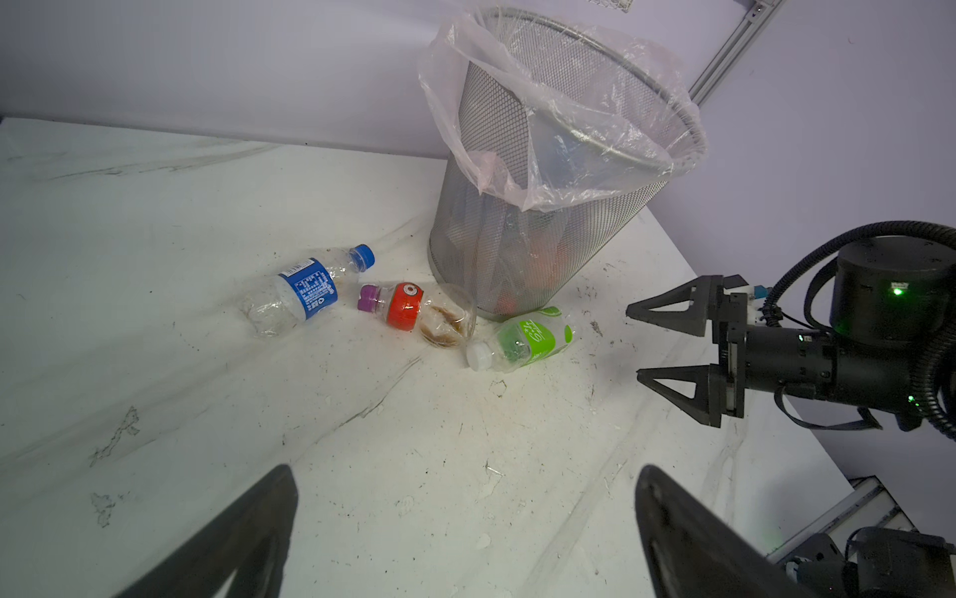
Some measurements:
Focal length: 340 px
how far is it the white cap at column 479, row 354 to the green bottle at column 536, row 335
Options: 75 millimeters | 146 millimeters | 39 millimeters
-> 75 millimeters
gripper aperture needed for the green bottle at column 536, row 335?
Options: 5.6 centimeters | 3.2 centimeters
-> 5.6 centimeters
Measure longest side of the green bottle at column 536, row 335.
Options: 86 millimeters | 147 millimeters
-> 147 millimeters
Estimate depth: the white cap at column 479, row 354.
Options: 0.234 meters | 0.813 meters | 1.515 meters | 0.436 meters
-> 0.436 meters
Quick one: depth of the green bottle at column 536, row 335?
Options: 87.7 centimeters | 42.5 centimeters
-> 42.5 centimeters
